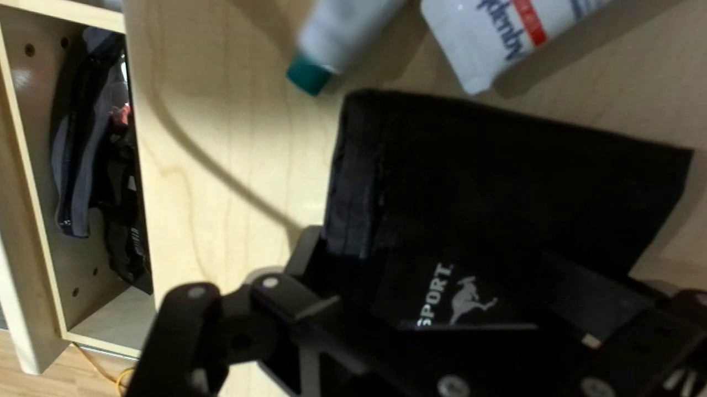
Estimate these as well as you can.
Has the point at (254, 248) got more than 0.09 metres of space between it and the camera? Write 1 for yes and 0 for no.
1
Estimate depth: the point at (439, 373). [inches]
2.8 inches
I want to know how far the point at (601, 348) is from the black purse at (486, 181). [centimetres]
5.7 centimetres
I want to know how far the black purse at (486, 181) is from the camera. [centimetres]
12.3 centimetres
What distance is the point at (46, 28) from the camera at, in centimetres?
30.5 centimetres
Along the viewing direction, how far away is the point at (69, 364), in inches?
60.0 inches
